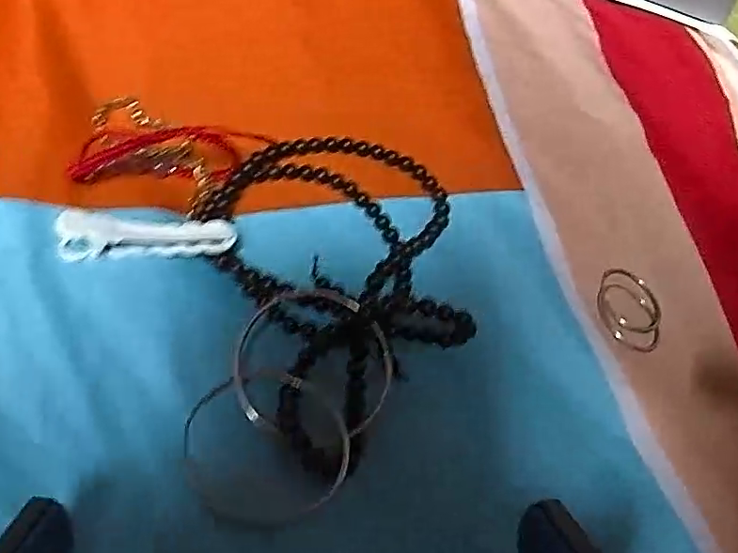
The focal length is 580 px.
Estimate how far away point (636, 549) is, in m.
0.15
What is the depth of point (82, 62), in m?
0.21
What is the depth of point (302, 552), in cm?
13.7
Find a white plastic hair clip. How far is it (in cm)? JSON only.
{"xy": [146, 236], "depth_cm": 17.9}
